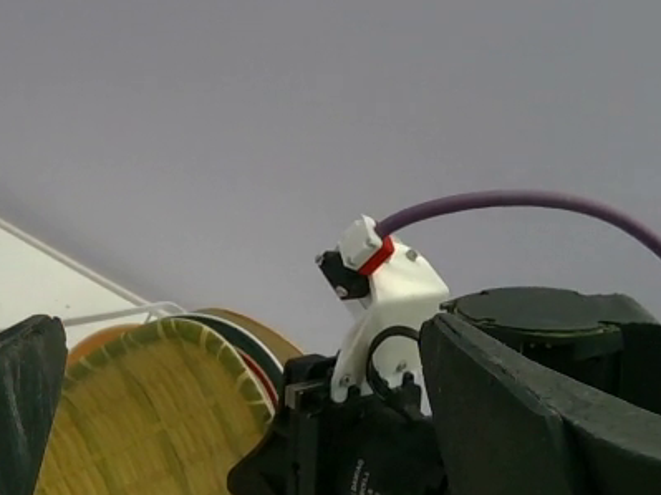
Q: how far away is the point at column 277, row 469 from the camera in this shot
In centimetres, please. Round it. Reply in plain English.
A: The range from the camera to the point at column 277, row 469 is 33 cm.
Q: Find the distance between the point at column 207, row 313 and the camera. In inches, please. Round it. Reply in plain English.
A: From the lens, the point at column 207, row 313 is about 20 in away.
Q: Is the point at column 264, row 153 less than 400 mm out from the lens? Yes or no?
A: no
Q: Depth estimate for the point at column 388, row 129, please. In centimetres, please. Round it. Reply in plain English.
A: The camera sees the point at column 388, row 129 at a depth of 77 cm.
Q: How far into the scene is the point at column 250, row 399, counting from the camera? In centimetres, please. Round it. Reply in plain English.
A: The point at column 250, row 399 appears at a camera distance of 36 cm.
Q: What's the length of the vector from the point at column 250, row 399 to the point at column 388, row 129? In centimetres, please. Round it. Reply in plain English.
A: The distance from the point at column 250, row 399 to the point at column 388, row 129 is 48 cm.
